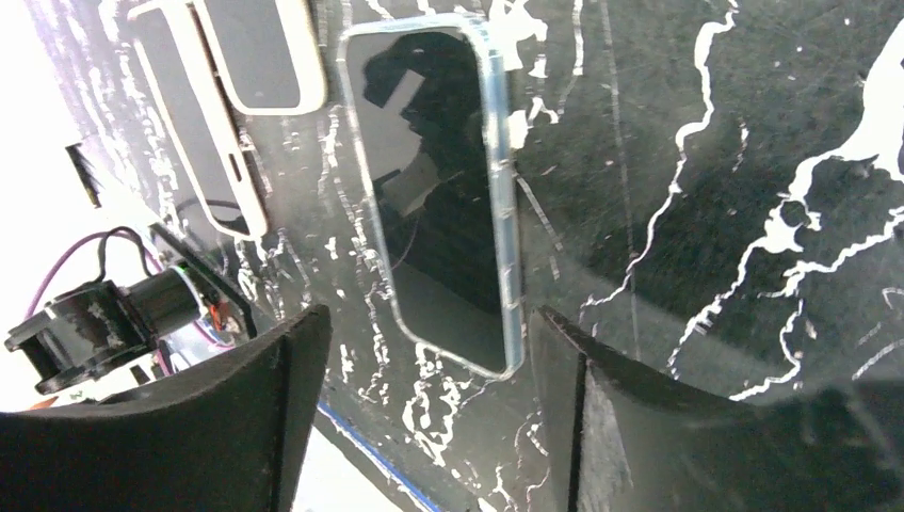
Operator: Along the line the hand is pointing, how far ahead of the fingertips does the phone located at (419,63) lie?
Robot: ~79 millimeters.
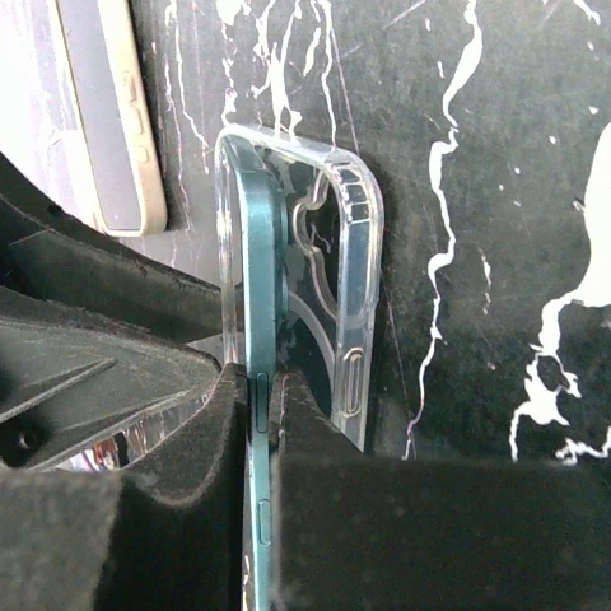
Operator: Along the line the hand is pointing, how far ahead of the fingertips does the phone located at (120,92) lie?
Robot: ~138 millimeters.
